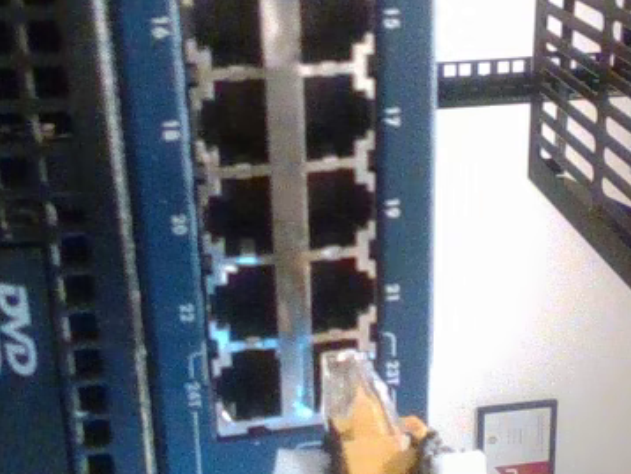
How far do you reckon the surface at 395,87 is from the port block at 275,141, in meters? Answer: 0.019 m
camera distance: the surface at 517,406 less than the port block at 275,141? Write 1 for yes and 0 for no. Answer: 0
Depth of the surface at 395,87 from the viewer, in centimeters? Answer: 15.1 cm
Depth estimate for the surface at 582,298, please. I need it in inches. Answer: 166.9 in
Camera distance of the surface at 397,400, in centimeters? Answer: 17.1 cm
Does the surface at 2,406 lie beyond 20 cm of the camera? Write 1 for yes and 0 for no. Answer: 0
